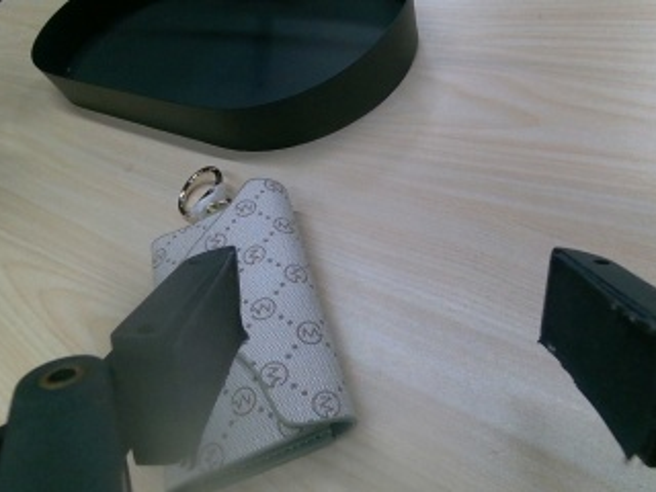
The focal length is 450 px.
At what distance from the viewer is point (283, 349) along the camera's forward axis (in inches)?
5.56

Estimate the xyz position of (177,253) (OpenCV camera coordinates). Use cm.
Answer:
(-6.1, 0.3, 18.5)

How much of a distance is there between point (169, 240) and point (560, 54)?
205 mm

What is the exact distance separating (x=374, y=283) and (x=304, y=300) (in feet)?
0.111

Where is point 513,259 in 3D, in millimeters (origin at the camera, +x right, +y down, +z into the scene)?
(69, 5, 162)

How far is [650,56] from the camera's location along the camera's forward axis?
7.69 inches

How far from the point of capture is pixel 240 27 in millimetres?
315

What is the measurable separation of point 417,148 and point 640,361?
6.10 inches

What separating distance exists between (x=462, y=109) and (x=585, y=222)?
0.271 feet

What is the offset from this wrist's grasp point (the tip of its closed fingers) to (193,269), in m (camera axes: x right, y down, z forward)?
(-0.041, -0.002, -0.023)

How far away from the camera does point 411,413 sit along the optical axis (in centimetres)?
14.5

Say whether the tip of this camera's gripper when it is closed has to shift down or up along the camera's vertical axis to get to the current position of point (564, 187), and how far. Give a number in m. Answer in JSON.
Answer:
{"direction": "up", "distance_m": 0.030}

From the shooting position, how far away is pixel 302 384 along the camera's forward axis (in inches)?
5.26

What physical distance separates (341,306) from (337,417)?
0.052 m

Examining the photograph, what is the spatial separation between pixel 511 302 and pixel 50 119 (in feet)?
1.088

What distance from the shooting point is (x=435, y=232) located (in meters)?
0.179

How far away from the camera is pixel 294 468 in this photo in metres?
0.146

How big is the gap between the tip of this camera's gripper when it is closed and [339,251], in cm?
7.7

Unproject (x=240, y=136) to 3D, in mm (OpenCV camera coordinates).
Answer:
(-44, -56, 231)

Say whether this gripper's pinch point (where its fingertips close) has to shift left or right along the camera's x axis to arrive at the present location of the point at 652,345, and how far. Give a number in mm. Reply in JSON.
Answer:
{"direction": "right", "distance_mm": 33}

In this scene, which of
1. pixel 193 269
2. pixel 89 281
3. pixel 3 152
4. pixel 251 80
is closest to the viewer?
pixel 193 269

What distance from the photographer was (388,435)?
143 mm

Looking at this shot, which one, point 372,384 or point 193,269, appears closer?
point 193,269

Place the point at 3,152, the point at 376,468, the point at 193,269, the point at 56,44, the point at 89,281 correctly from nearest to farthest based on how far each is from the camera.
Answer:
the point at 193,269, the point at 376,468, the point at 89,281, the point at 3,152, the point at 56,44

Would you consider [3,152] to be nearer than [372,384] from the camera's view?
No

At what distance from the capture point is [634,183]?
16.4 centimetres

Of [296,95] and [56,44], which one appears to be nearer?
[296,95]
